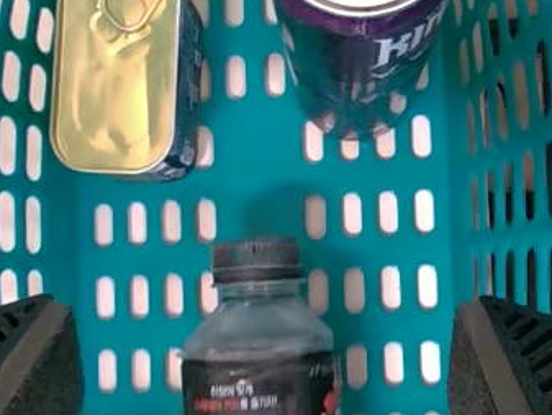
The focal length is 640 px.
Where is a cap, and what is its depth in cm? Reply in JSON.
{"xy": [254, 258], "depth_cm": 26.7}
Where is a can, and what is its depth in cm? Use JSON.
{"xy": [128, 59], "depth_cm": 28.2}
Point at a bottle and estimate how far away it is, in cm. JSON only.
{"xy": [259, 371], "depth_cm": 25.0}
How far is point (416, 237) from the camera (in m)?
0.320
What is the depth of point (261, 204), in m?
0.327
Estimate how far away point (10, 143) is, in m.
0.288
